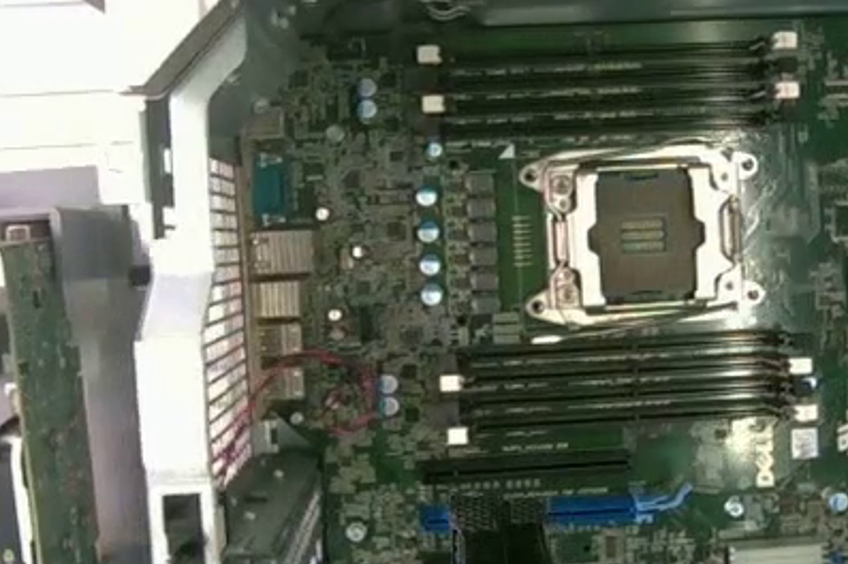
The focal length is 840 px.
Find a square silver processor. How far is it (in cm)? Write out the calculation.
Pixel: (644, 223)
Endpoints: (548, 238), (740, 229)
Size in pixels = √((740 − 548)² + (238 − 229)²) = 192 px
Physical size ≈ 8.3 cm
Depth = focal length × physical size ÷ size in pixels = 840 × 8.3 ÷ 192 = 36.3 cm
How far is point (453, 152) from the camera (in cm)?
35.9
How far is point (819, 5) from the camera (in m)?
0.352
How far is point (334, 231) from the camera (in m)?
0.358
